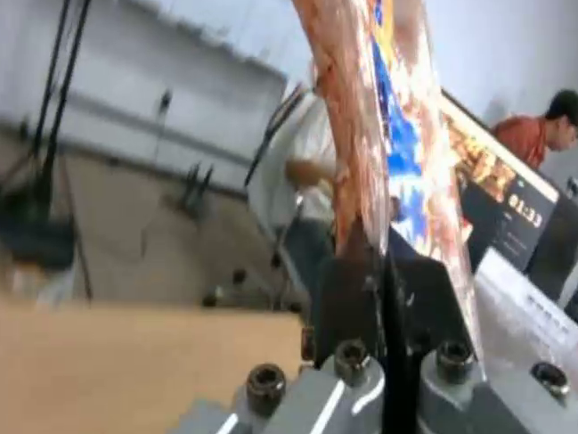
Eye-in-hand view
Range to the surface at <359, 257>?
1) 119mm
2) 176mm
1

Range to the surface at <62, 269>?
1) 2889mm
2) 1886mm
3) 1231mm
2

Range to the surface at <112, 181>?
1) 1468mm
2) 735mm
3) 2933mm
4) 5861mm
3

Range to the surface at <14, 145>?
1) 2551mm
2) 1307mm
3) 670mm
1

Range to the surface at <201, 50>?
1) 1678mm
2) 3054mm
2

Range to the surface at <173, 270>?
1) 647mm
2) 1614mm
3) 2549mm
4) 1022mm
3

